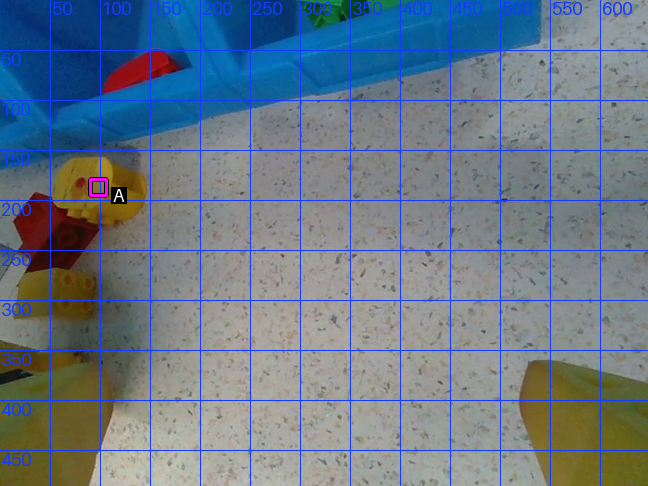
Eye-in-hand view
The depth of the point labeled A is 29 centimeters.
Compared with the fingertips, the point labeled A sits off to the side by 14 centimeters to the left.
